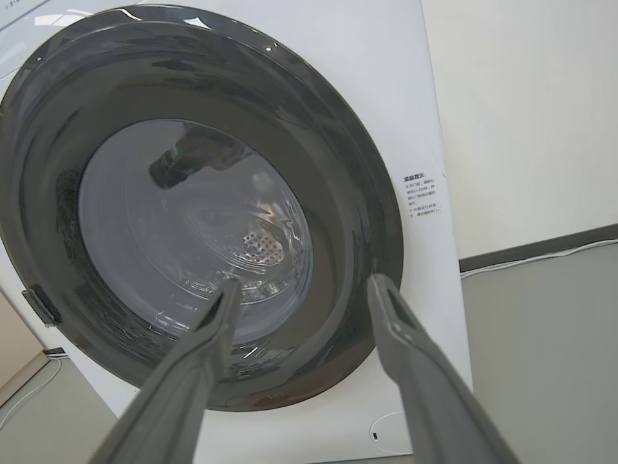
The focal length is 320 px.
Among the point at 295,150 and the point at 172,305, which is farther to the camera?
the point at 172,305

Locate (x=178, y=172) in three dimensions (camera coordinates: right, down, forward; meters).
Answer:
(-0.155, -0.070, 0.368)

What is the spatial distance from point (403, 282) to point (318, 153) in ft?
0.626

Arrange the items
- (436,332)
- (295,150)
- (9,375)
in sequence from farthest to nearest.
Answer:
(9,375) > (436,332) > (295,150)

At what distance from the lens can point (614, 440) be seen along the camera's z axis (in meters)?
0.453

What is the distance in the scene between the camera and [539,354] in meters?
0.626

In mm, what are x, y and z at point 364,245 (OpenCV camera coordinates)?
(56, 15, 319)

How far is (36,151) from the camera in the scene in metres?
0.320

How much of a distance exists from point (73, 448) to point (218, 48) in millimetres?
970

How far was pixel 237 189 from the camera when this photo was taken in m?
0.373

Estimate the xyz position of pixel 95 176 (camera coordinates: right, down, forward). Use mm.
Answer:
(-252, -66, 358)

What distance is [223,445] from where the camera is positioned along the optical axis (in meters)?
0.548

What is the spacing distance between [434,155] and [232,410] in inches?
17.46

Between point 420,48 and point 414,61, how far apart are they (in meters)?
0.011

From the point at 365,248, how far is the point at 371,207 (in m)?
0.046

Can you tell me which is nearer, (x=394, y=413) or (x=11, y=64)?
(x=11, y=64)

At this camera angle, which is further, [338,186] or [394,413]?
[394,413]

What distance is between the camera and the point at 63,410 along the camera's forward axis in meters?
0.849

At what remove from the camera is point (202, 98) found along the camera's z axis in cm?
28.5

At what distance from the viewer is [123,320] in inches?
17.11

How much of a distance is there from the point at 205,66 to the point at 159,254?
0.269m

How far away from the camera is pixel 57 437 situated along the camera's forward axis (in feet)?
2.520

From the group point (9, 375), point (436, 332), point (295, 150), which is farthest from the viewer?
point (9, 375)
